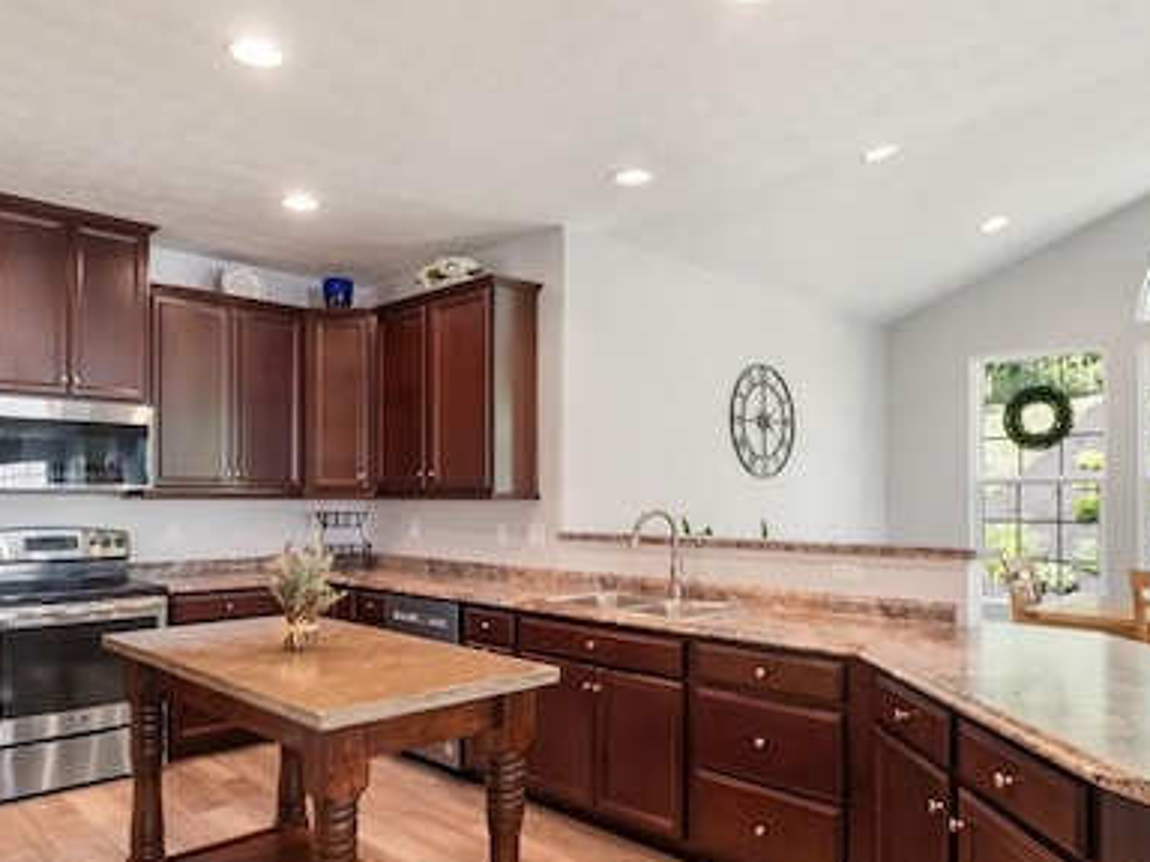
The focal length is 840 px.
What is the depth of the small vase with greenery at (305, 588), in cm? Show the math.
Edges: (286, 543), (309, 647)
Real size ≈ 33.3 cm
Apparent size = sqrt((309 - 286)^2 + (647 - 543)^2) = 107 px
Distance = focal length * real size / apparent size = 840 * 33.3 / 107 = 261.4 cm
